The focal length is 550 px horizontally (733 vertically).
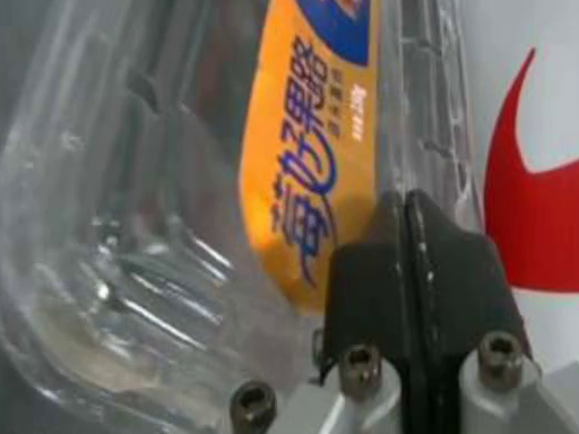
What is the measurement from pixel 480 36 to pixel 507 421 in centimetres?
26.1

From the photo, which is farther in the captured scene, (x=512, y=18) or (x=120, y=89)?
(x=512, y=18)

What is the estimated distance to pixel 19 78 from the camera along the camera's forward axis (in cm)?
12.0

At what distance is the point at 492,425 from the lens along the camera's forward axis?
3.64 inches

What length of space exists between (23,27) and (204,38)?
0.053 metres

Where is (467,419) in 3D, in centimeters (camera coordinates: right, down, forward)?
(3.2, 2.7, 9.6)

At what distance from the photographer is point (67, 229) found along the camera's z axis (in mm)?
117

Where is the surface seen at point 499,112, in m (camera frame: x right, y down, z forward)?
(0.117, -0.043, 0.293)

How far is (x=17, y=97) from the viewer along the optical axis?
118mm

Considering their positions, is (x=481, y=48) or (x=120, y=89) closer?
(x=120, y=89)

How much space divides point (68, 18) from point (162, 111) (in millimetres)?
28

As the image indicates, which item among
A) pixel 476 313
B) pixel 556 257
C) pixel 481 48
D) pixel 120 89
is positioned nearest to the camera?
pixel 476 313

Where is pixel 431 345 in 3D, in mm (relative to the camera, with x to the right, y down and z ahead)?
(28, 19, 106)

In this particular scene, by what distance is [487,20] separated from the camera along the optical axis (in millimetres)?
313

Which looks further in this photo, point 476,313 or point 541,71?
point 541,71

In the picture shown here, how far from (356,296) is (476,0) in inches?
10.09

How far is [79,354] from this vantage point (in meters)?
0.112

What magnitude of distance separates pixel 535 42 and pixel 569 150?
5.3 cm

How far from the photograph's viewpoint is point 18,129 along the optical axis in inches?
4.59

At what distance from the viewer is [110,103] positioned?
0.443 ft

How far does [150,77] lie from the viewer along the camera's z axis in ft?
0.481

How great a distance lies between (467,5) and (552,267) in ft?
0.465

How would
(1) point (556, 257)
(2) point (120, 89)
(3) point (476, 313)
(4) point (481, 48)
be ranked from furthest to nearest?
(4) point (481, 48) → (1) point (556, 257) → (2) point (120, 89) → (3) point (476, 313)
